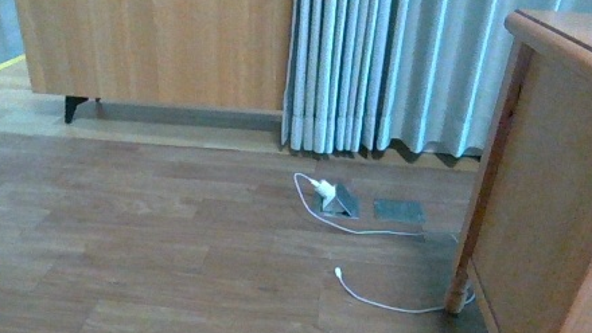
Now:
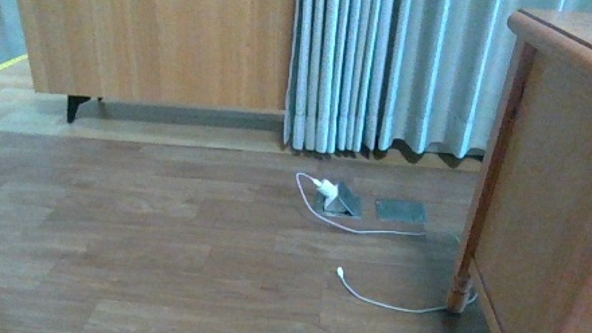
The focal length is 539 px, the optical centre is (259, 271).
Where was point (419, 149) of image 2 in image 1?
[416, 149]
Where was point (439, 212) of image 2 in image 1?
[437, 213]
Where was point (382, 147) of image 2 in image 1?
[380, 146]
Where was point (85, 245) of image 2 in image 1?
[83, 245]
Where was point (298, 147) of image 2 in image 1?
[295, 147]
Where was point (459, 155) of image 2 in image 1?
[456, 154]
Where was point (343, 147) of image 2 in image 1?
[341, 147]
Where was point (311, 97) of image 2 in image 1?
[309, 97]
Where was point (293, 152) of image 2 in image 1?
[291, 152]
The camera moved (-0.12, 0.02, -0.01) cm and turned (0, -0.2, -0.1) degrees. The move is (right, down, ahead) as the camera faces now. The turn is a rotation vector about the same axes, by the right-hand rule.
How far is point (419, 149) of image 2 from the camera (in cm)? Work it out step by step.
Same point in image 1: (416, 149)
Lens distortion: small
With the camera's turn undone = (416, 149) rotated by (0, 0.2, 0.1) degrees = (418, 149)
Shift in x = 418 − 419 = -1 px, too small to triangulate
Estimated depth ≈ 169.2 cm
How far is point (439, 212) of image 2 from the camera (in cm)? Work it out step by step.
Same point in image 1: (437, 213)
Lens distortion: small
With the camera's turn undone = (437, 213) rotated by (0, 0.2, 0.1) degrees = (439, 213)
Shift in y = 213 − 212 = 1 px, too small to triangulate
Estimated depth ≈ 141.2 cm
